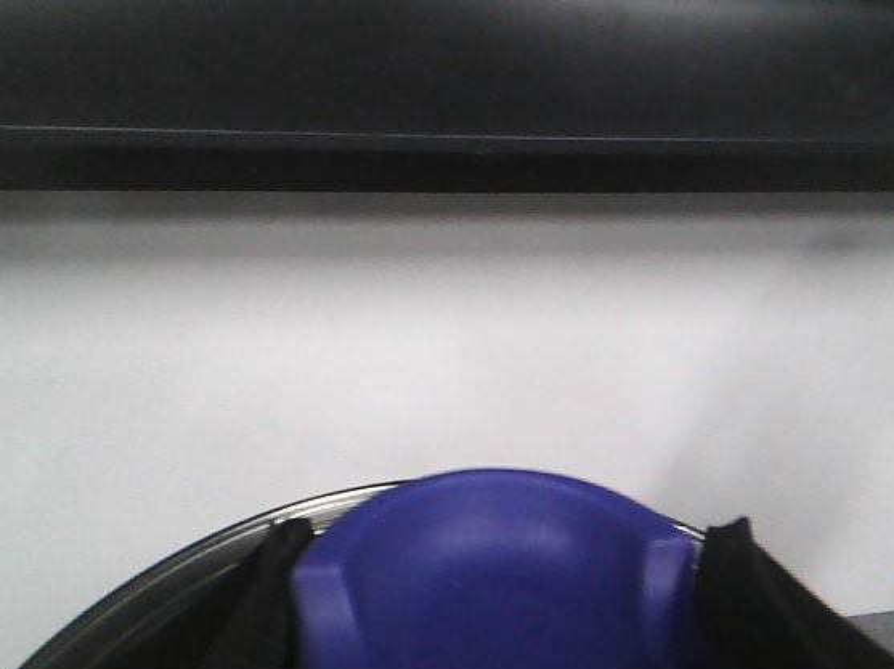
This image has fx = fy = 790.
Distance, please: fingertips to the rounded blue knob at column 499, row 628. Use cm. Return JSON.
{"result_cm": 0.9}
